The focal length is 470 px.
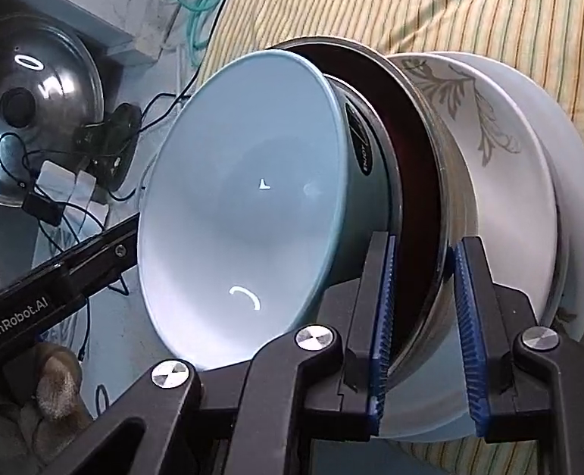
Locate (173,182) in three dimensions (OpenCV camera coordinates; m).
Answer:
(-0.050, -0.020, 0.191)

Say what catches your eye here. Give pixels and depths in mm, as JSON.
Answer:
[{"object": "steel lid", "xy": [20, 106], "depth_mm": 626}, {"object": "blue-green bowl", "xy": [248, 204], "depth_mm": 175}, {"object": "plates", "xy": [520, 167], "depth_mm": 172}]

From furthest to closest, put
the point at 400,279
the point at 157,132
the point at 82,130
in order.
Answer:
the point at 82,130, the point at 157,132, the point at 400,279

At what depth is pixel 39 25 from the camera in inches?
25.84

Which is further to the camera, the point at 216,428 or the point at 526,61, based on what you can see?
the point at 526,61

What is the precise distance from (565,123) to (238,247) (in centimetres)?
14.5

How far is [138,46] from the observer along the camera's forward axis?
0.629 meters

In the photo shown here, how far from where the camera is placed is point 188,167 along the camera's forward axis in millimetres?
189

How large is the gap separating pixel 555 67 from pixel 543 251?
0.381 feet

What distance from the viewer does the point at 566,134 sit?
0.559 feet

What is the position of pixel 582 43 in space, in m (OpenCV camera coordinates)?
(0.145, -0.095, 0.188)

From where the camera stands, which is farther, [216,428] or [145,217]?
[145,217]

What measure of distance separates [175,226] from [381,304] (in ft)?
0.370

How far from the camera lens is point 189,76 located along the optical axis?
0.553 meters

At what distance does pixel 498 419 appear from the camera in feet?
0.224

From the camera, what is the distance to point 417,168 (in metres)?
0.133

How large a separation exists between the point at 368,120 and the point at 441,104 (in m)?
0.094

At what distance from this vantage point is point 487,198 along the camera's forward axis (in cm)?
19.3
